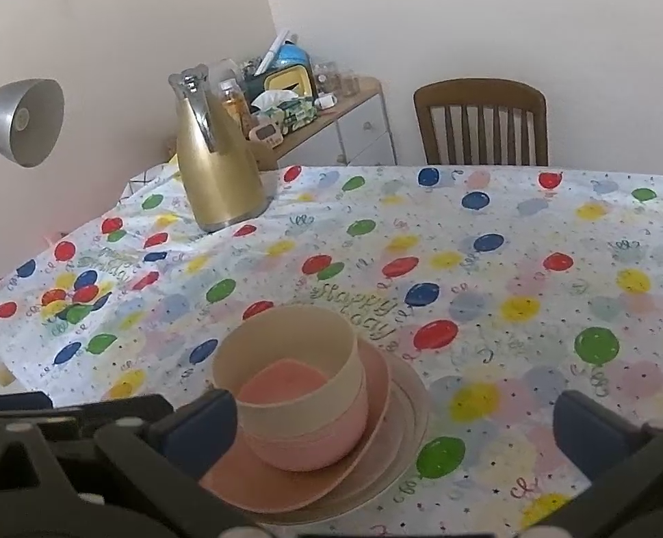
- range to point (x=425, y=101): 59.3 inches
- range to point (x=286, y=430): 13.6 inches
- range to point (x=265, y=351): 16.3 inches
- range to point (x=371, y=224): 30.8 inches
- range to point (x=640, y=320): 17.7 inches
